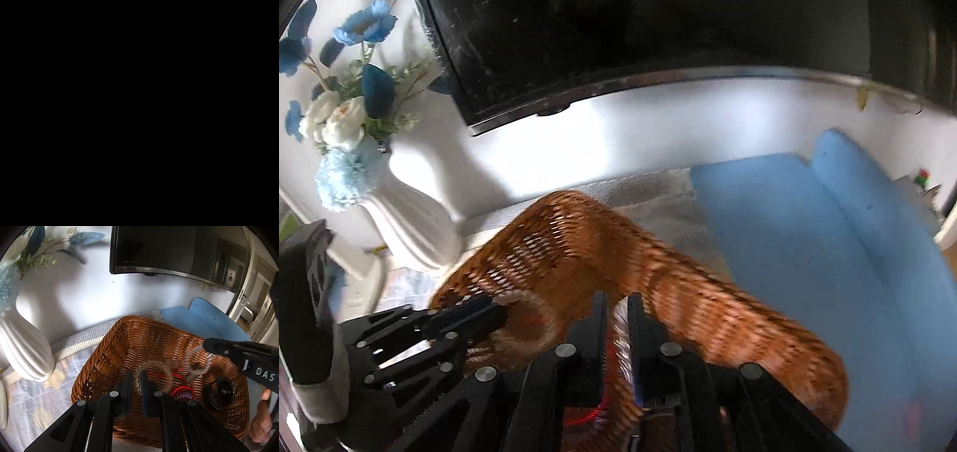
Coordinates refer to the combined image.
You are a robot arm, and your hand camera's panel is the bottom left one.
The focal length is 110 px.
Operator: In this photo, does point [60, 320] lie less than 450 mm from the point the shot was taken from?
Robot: yes
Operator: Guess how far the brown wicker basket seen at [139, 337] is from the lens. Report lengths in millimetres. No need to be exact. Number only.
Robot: 213
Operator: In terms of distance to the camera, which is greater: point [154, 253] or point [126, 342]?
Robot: point [126, 342]
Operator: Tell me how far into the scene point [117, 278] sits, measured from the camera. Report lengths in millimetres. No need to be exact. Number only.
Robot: 205
